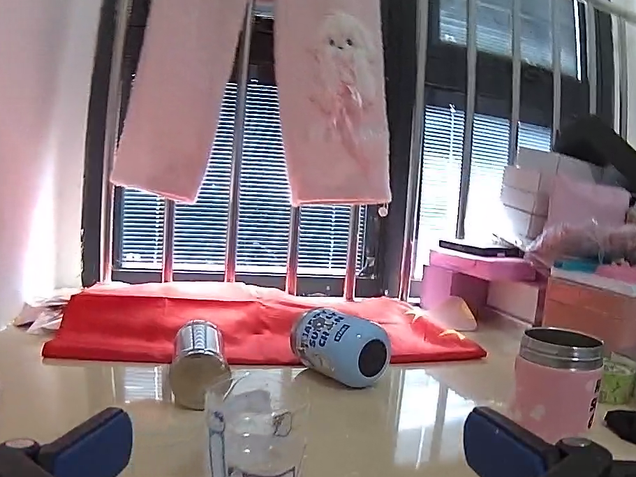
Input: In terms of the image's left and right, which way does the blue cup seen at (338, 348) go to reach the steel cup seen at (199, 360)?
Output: left
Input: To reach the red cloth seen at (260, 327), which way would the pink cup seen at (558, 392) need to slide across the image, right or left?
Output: left
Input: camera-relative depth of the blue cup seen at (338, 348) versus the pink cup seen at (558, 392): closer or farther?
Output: farther
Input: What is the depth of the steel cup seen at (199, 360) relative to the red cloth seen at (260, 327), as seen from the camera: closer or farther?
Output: closer
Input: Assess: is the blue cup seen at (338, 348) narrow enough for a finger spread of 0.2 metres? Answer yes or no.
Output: yes
